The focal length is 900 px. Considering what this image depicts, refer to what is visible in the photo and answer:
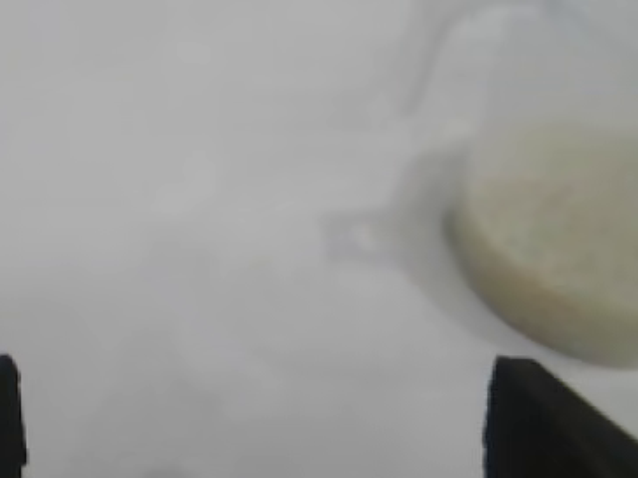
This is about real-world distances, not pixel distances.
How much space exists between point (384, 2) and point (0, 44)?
12.5 centimetres

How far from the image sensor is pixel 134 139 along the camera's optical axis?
25.3cm

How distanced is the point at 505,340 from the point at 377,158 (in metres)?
0.065

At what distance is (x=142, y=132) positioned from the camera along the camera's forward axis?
254 millimetres

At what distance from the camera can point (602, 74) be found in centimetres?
17.2

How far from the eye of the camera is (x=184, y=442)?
197 mm

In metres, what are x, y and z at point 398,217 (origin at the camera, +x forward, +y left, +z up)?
(0.244, -0.021, 0.006)

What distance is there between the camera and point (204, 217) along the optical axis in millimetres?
237

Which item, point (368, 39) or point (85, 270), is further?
point (368, 39)

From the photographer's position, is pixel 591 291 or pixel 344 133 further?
pixel 344 133

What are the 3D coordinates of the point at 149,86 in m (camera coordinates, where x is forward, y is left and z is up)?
(0.266, 0.051, 0.046)

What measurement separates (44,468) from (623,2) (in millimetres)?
182

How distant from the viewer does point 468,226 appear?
0.224 m

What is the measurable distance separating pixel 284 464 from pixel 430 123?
0.379ft

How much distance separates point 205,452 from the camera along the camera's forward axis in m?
0.196

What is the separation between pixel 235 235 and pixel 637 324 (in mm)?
98

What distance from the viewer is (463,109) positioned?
270 millimetres

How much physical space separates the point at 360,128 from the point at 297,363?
0.081 m

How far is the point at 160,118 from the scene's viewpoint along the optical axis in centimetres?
25.9

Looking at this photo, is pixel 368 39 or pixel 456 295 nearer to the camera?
pixel 456 295

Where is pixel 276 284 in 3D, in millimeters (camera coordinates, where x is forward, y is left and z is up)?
(226, 11, -11)
